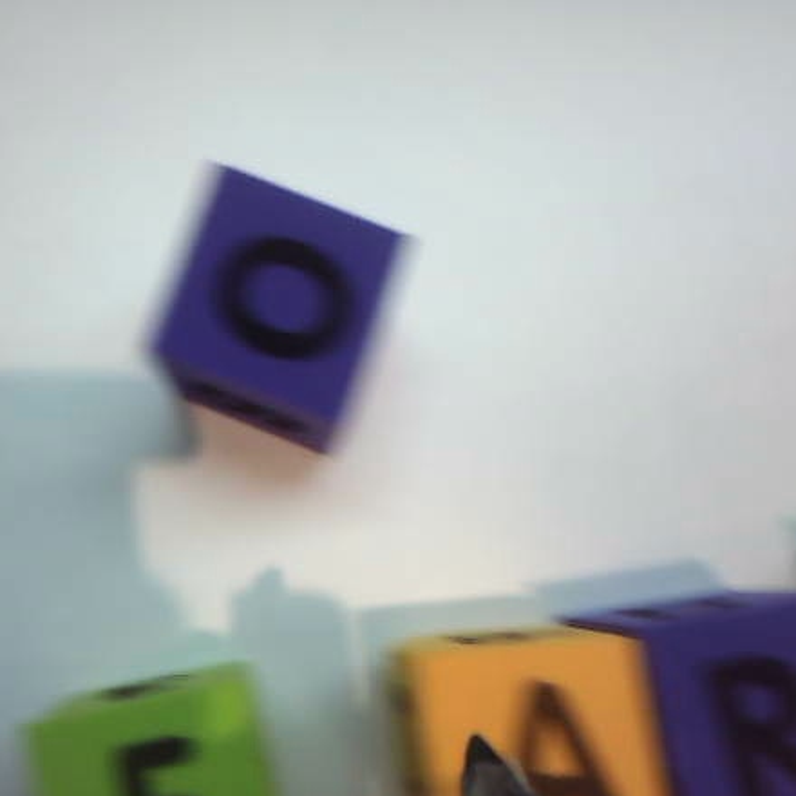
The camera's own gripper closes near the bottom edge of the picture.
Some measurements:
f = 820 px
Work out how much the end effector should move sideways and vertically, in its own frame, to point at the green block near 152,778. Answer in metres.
Left by 0.020 m, down by 0.069 m
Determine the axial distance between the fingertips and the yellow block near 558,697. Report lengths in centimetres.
6.5 cm
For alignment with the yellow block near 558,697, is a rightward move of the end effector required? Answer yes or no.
Yes
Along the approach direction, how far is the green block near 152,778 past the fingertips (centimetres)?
5.3 cm
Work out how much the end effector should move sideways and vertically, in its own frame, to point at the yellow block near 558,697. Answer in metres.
Right by 0.067 m, down by 0.057 m
